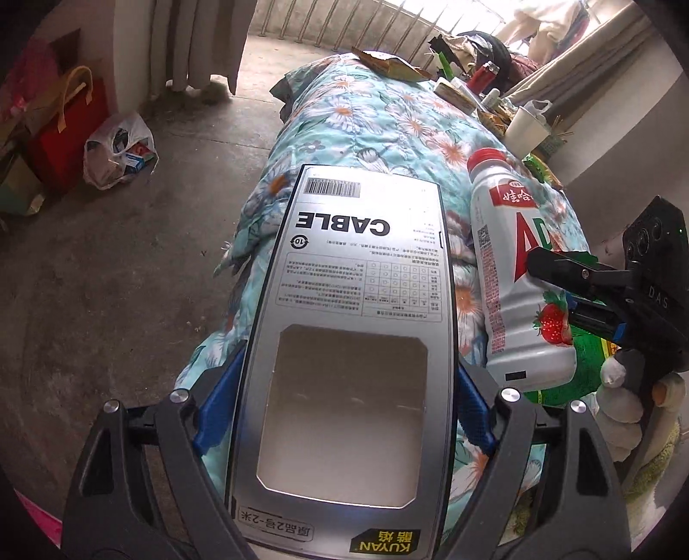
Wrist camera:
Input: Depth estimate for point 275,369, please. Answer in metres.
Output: 0.090 m
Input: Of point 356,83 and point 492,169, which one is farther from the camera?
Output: point 356,83
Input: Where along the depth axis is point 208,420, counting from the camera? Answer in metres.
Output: 0.067 m
